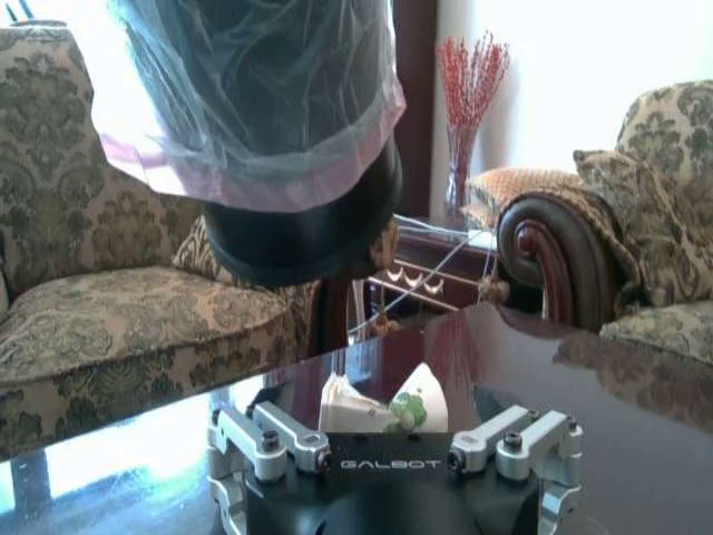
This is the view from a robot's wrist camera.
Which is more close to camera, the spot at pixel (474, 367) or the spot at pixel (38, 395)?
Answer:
the spot at pixel (474, 367)
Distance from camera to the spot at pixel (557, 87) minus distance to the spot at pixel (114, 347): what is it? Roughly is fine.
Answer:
47 inches
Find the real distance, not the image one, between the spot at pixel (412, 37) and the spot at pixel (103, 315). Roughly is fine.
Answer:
82 inches
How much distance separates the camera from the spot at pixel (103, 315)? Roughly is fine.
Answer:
27 inches
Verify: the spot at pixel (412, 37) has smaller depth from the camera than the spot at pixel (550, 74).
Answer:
no
